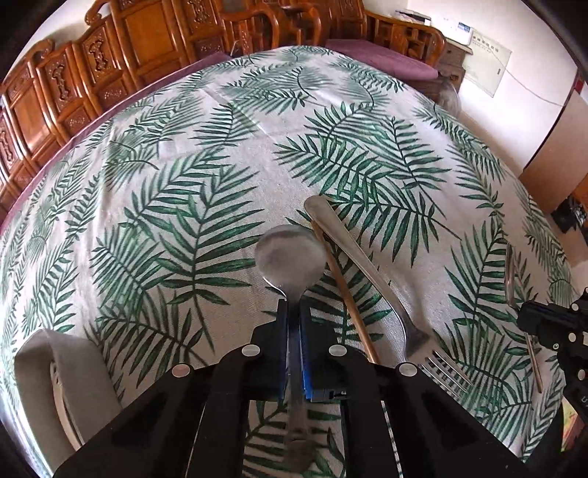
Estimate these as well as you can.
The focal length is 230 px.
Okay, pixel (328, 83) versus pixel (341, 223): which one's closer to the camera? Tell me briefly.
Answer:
Pixel (341, 223), by the look of it.
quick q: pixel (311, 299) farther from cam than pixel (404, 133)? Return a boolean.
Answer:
False
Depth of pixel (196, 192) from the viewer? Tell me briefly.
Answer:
It's 17.9 cm away.
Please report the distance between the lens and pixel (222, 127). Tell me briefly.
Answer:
I'd estimate 22.2 cm.
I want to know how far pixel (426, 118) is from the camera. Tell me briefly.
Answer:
Close to 23.3 cm.
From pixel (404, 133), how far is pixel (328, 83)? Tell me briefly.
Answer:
Somewhere around 14.9 cm.
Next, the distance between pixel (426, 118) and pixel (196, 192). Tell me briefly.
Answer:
Close to 30.3 cm.
